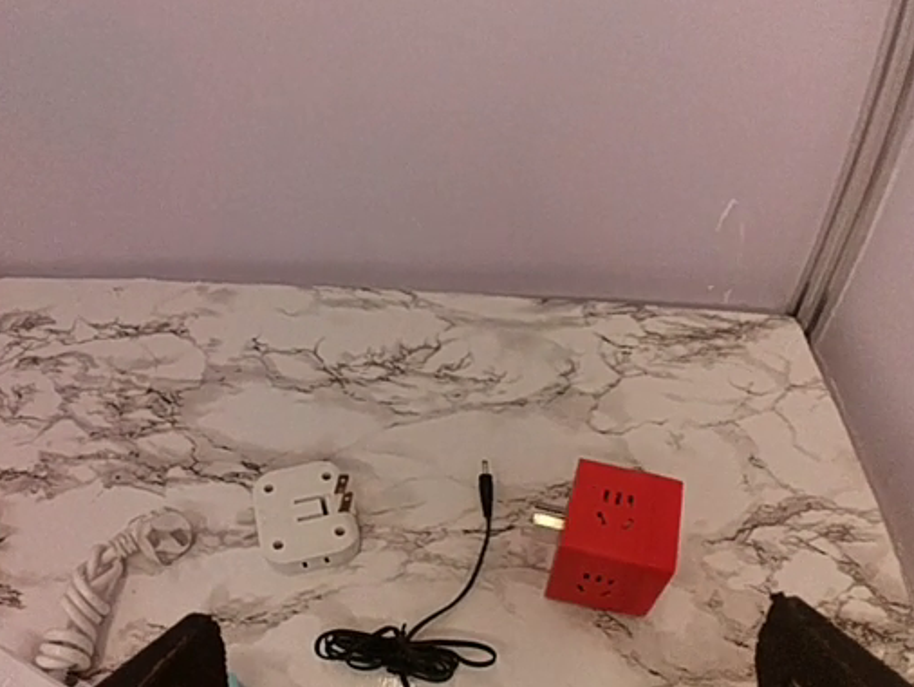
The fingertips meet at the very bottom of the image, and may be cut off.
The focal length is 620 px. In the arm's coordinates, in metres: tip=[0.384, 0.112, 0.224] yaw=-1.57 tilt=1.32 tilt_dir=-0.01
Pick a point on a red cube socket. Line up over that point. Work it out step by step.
Red cube socket: pixel (615, 561)
Going straight down, the gripper lands: below the image
Error right in the image ≈ 0.071 m
Error up in the image ≈ 0.109 m
Image right, in the arm's axes = (cos(yaw), sin(yaw)) = (cos(-1.57), sin(-1.57)) = (0.001, -1.000)
Image up, in the arm's axes = (-sin(yaw), cos(yaw)) = (1.000, 0.001)
Move = error right × image right + error up × image up = 0.071 × (0.001, -1.000) + 0.109 × (1.000, 0.001) = (0.109, -0.071) m
New position = tip + move = (0.384, 0.112) + (0.109, -0.071) = (0.493, 0.041) m
Length of the move = √(0.109² + (-0.071)²) = 0.130 m
Already lined up (within 0.02 m)? 0.130 ≥ 0.02, so no
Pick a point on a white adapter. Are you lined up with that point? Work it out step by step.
White adapter: pixel (306, 519)
Going straight down, the gripper lands: below the image
Error right in the image ≈ -0.091 m
Error up in the image ≈ 0.154 m
Image right, in the arm's axes = (cos(yaw), sin(yaw)) = (cos(-1.57), sin(-1.57)) = (0.001, -1.000)
Image up, in the arm's axes = (-sin(yaw), cos(yaw)) = (1.000, 0.001)
Move = error right × image right + error up × image up = -0.091 × (0.001, -1.000) + 0.154 × (1.000, 0.001) = (0.154, 0.091) m
New position = tip + move = (0.384, 0.112) + (0.154, 0.091) = (0.538, 0.203) m
Length of the move = √(0.154² + 0.091²) = 0.179 m
Lined up (within 0.02 m)? 0.179 ≥ 0.02, so no
